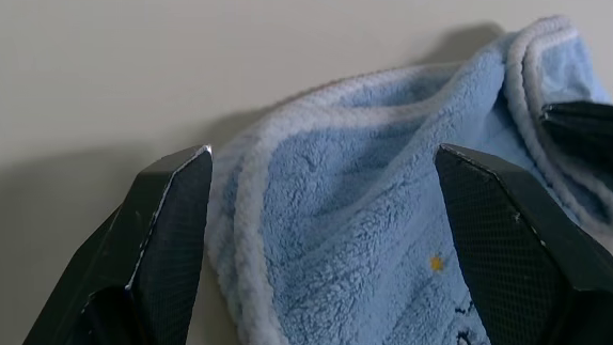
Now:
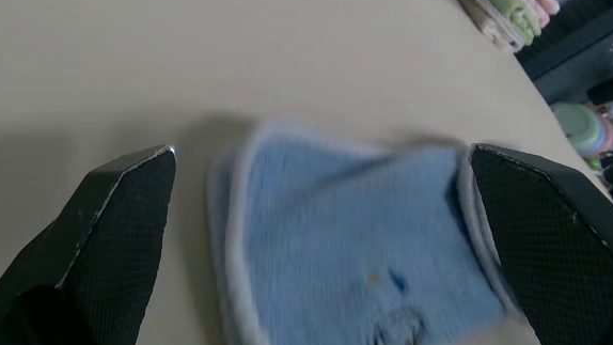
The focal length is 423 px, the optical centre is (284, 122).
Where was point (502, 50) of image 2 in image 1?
out of view
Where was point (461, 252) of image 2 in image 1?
hidden
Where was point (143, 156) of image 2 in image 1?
on the gripper
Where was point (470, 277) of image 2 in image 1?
hidden
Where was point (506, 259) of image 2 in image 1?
on the gripper
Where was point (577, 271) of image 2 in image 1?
on the gripper
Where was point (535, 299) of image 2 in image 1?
on the gripper
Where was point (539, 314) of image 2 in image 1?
on the gripper
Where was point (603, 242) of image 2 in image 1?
on the gripper
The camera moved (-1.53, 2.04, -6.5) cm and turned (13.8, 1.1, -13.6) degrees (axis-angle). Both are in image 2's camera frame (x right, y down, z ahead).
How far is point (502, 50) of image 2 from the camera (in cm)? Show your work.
Match in image 1: out of view, so can't triangulate
Estimated depth: about 79.3 cm
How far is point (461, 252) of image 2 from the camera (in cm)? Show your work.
Match in image 1: hidden, so can't triangulate
Estimated depth: about 23.5 cm
